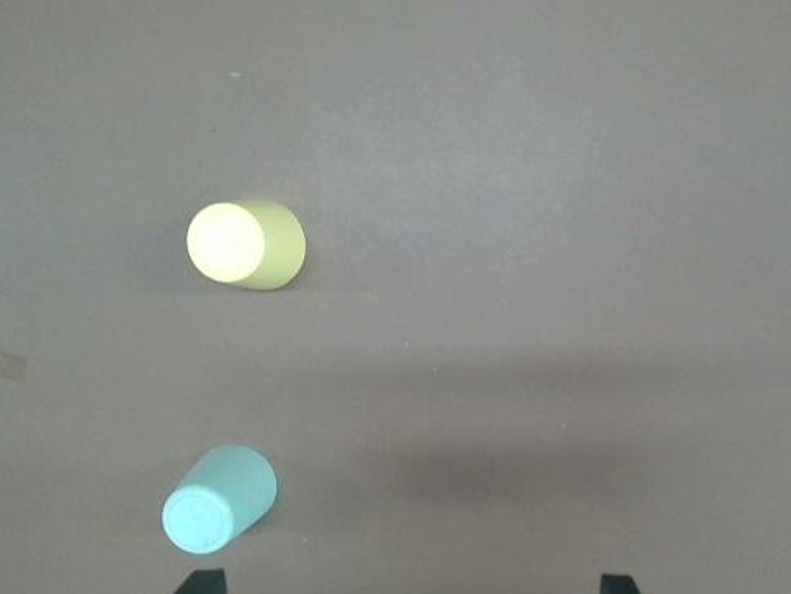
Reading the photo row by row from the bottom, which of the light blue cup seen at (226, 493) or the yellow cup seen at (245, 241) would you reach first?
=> the light blue cup
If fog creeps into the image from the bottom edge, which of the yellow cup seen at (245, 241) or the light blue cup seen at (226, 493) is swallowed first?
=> the light blue cup
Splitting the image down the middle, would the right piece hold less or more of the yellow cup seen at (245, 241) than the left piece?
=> less
